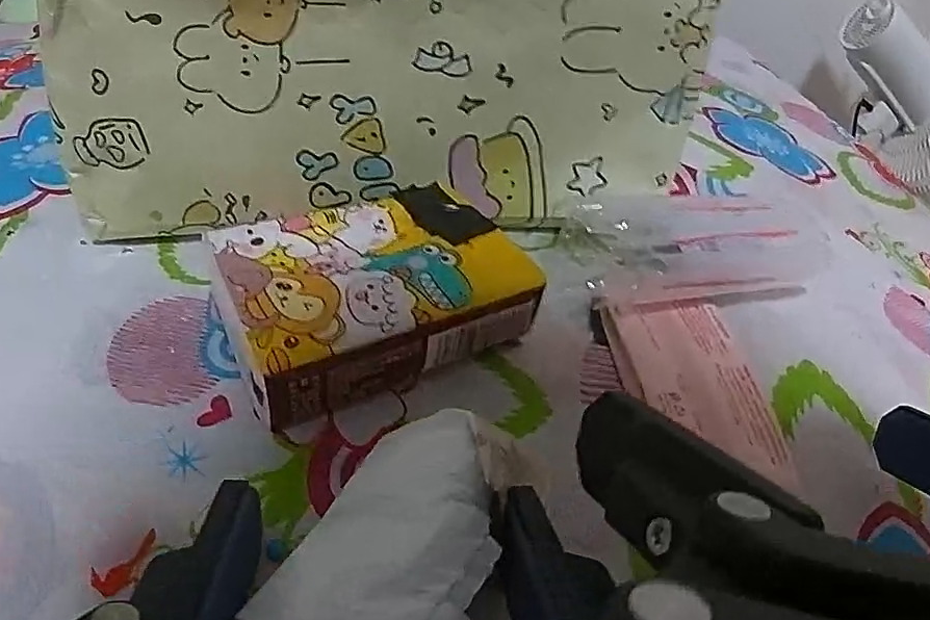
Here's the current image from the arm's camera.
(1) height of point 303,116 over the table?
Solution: 4.3 cm
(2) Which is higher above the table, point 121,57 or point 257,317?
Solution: Point 121,57
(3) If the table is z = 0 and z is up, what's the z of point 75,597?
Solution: 0.0 cm
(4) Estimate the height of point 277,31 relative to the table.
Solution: 6.8 cm
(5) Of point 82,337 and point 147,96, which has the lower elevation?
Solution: Point 82,337
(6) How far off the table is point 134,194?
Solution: 2.1 cm
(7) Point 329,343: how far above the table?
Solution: 2.3 cm
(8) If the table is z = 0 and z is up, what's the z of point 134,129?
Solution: 4.4 cm
